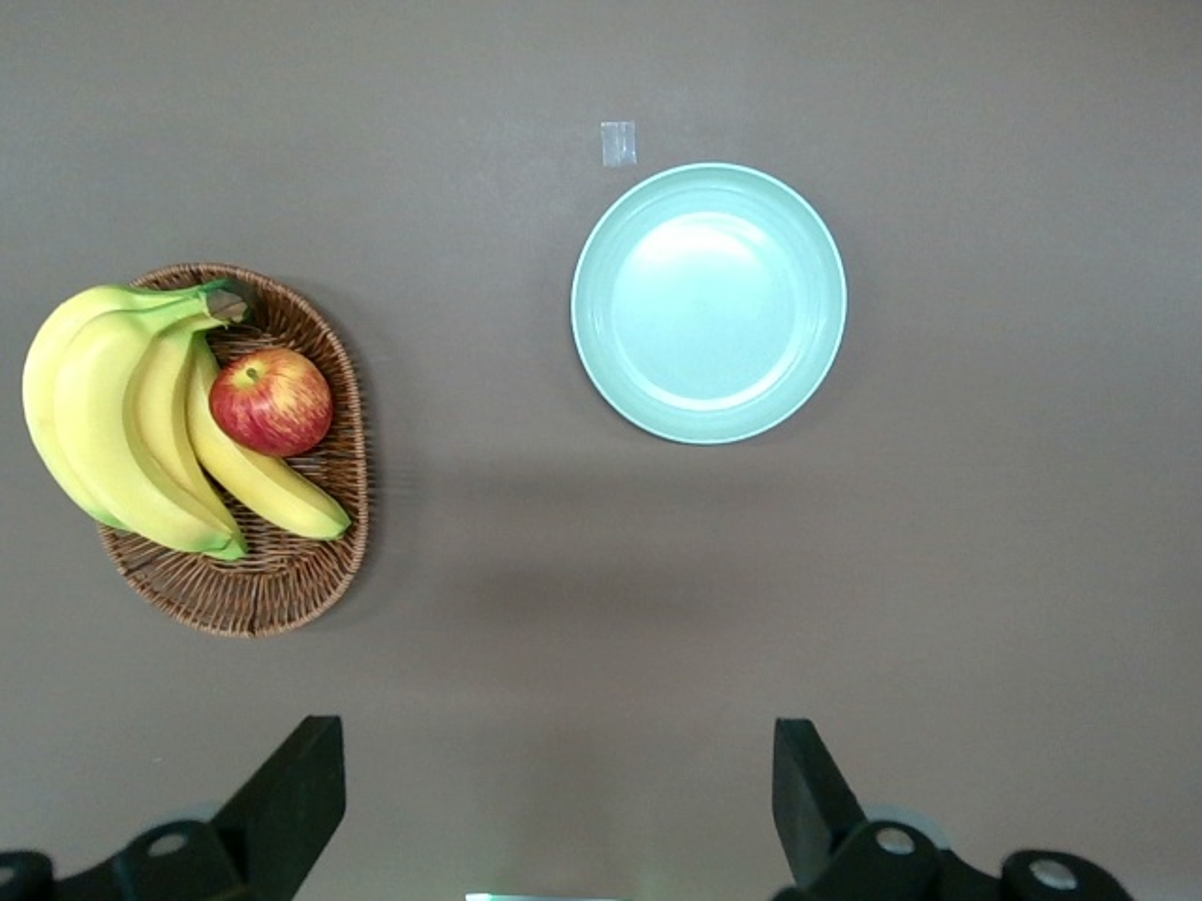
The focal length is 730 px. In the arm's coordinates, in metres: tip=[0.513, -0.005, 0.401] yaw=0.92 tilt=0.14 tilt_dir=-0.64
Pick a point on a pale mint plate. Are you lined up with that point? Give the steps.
Pale mint plate: pixel (707, 290)
Where the gripper would land: (591, 417)
Offset right in the image ≈ 0.088 m
Offset up in the image ≈ 0.094 m
Image right, in the arm's axes = (cos(yaw), sin(yaw)) = (cos(0.92), sin(0.92)) = (0.606, 0.796)
Image up, in the arm's axes = (-sin(yaw), cos(yaw)) = (-0.796, 0.606)
Move = offset right × image right + offset up × image up = 0.088 × (0.606, 0.796) + 0.094 × (-0.796, 0.606) = (-0.021, 0.127) m
Target = tip + move = (0.513, -0.005) + (-0.021, 0.127) = (0.492, 0.122) m
Length of the move = √((-0.021)² + 0.127²) = 0.129 m
Lined up (within 0.02 m)? 0.129 ≥ 0.02, so no
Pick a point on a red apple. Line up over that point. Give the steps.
Red apple: pixel (269, 398)
Where the gripper would land: (591, 417)
Offset right in the image ≈ -0.214 m
Offset up in the image ≈ 0.030 m
Image right, in the arm's axes = (cos(yaw), sin(yaw)) = (cos(0.92), sin(0.92)) = (0.606, 0.796)
Image up, in the arm's axes = (-sin(yaw), cos(yaw)) = (-0.796, 0.606)
Move = offset right × image right + offset up × image up = -0.214 × (0.606, 0.796) + 0.030 × (-0.796, 0.606) = (-0.154, -0.152) m
Target = tip + move = (0.513, -0.005) + (-0.154, -0.152) = (0.359, -0.157) m
Length of the move = √((-0.154)² + (-0.152)²) = 0.216 m
Lined up before moving (within 0.02 m)? 0.216 ≥ 0.02, so no
